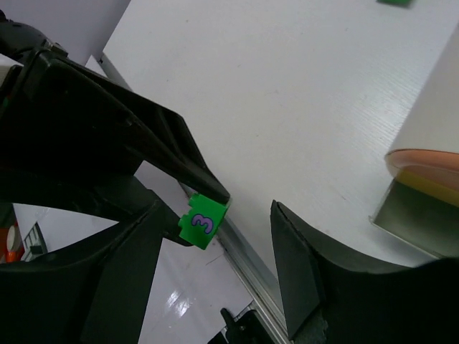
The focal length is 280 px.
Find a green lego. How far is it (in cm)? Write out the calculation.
Location: (199, 223)
Edges: (190, 242), (211, 199)
Size in the image = √((211 − 190)² + (242 − 199)²) = 48 px
True size ≈ 3.2 cm
Distance from the camera = focal length × true size / size in the image = 280 × 3.2 / 48 = 18.7 cm
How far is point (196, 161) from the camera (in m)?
0.199
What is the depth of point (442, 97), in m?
0.162
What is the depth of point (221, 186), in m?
0.188
